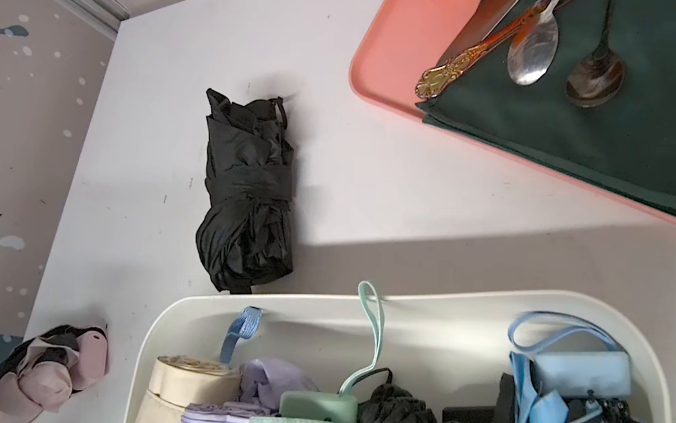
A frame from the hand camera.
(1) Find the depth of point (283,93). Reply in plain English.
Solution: The image puts point (283,93) at a depth of 20.0 inches.
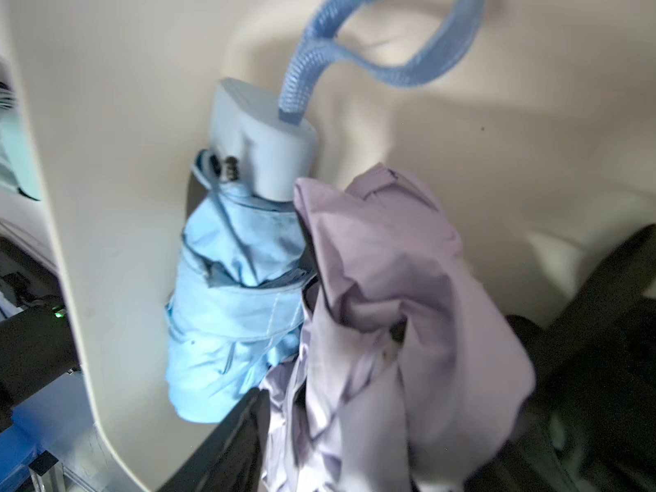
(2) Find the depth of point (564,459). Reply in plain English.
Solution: The image puts point (564,459) at a depth of 3.2 inches.
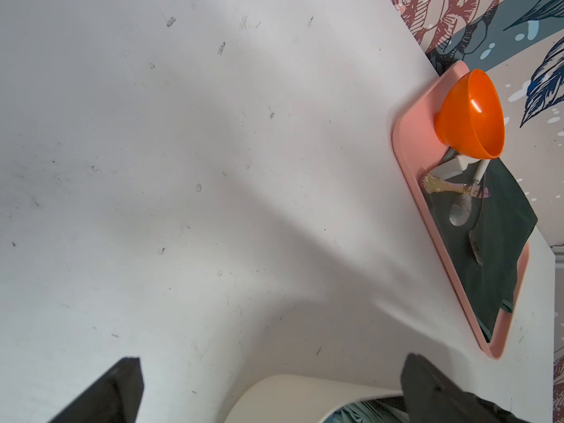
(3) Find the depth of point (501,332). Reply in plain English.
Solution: The image puts point (501,332) at a depth of 18.1 inches.
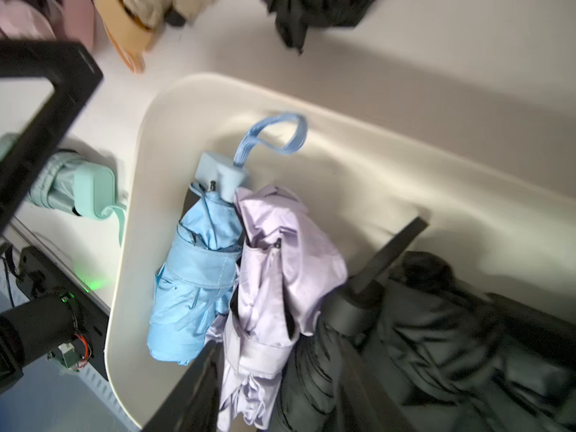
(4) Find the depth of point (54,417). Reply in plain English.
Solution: The image puts point (54,417) at a depth of 14.3 inches.
